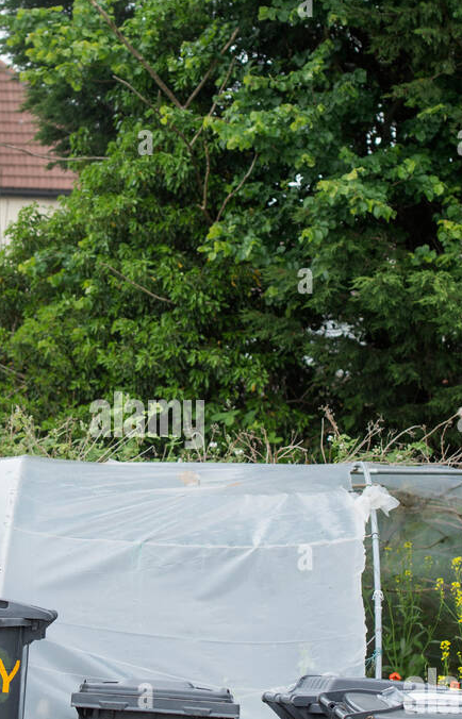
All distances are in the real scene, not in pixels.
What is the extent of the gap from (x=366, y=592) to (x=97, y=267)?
17.6ft

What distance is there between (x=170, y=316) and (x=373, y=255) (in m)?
1.89

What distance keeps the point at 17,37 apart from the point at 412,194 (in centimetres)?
497

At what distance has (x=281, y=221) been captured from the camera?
1127 cm

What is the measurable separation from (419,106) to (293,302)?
1872mm

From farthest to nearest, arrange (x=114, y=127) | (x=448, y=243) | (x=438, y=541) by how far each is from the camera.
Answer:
(x=114, y=127) → (x=448, y=243) → (x=438, y=541)

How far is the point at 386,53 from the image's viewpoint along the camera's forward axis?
10866 mm

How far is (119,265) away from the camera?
38.3ft

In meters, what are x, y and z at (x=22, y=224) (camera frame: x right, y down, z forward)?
(-2.05, -1.32, 13.17)

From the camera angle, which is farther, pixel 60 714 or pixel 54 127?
pixel 54 127

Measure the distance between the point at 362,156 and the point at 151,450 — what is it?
2998 millimetres

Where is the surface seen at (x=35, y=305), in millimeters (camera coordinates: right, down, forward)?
(-1889, -519, 12877)

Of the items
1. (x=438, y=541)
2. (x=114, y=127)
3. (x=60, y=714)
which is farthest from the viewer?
(x=114, y=127)

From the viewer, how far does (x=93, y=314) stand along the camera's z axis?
1179cm

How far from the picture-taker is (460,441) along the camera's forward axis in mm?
10395

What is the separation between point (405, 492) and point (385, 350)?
3.66 metres

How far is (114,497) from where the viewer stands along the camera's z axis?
6692mm

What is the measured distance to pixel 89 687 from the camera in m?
5.17

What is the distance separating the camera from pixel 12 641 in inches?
206

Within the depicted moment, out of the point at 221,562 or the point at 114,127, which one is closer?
the point at 221,562

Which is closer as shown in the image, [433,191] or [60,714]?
[60,714]

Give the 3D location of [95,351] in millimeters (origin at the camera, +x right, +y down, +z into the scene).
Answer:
(-1179, -69, 11573)

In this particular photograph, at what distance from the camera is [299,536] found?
655 centimetres
